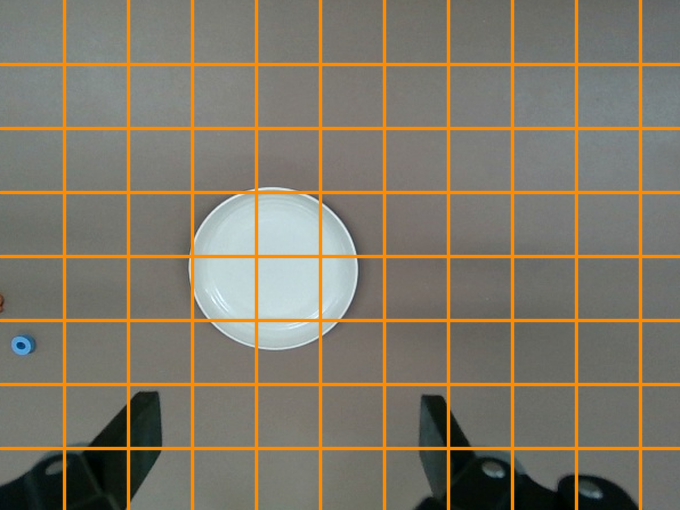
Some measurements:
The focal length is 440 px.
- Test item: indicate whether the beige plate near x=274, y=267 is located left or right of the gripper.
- Left.
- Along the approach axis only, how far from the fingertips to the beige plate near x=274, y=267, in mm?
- About 379 mm.
